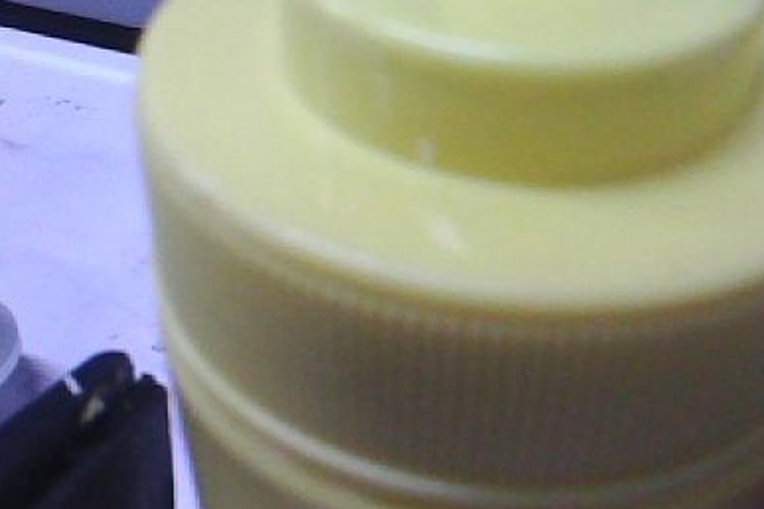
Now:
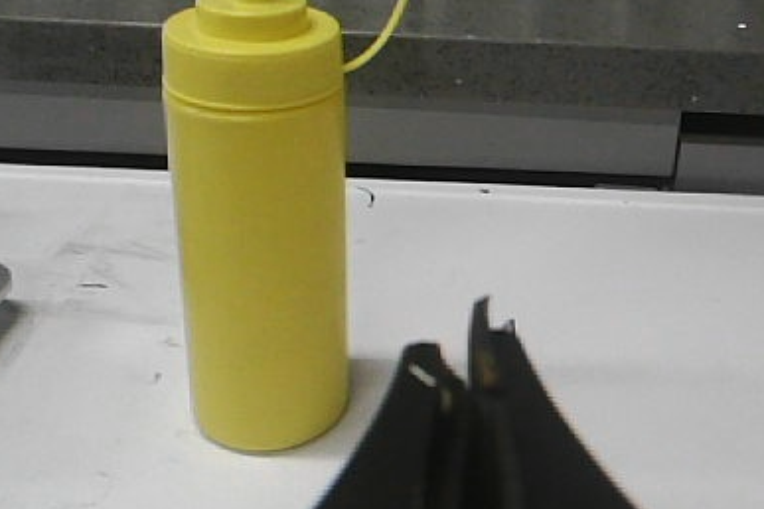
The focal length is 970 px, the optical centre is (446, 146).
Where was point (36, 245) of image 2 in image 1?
[109, 237]
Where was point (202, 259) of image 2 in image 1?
out of view
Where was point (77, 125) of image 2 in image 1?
hidden
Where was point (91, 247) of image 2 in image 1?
hidden
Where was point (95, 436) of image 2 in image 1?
out of view
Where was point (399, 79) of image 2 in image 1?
out of view
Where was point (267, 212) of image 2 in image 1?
out of view
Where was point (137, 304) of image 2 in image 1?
hidden
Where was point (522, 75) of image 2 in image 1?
out of view
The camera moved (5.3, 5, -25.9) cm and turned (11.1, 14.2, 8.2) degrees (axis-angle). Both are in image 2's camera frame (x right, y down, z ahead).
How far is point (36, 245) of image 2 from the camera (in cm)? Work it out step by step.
Same point in image 1: (109, 237)
Lens distortion: small
Without the rotation = (109, 237) rotated by (-11.1, -14.2, -8.2) degrees = (-182, 535)
Disparity in y = 535 - 245 = 290 px
Pixels from centre = 535 - 146 = 389 px
Depth = (focal length × move down - pixels from centre × move ahead) / disparity = (970 × 5 - 389 × (-25.9)) / 290 = (4850 - (-10075.1)) / 290 = 14925.1 / 290 = 51.5 cm
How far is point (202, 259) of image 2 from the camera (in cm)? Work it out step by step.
Same point in image 1: out of view, so can't triangulate
Depth ≈ 34.6 cm
